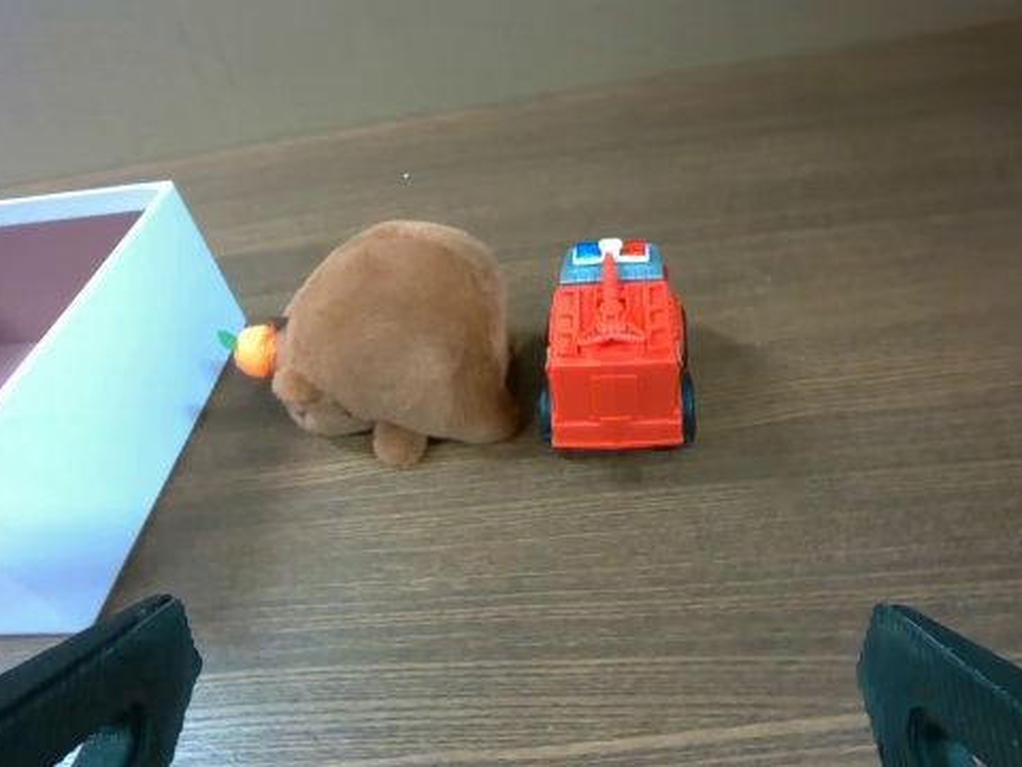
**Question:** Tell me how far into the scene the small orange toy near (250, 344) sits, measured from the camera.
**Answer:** Approximately 31.2 centimeters

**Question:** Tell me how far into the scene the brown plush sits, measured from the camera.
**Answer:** Approximately 27.0 centimeters

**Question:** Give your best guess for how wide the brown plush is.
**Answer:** Approximately 9.6 centimeters

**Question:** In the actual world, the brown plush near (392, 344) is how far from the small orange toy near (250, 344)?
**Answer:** Approximately 8.4 centimeters

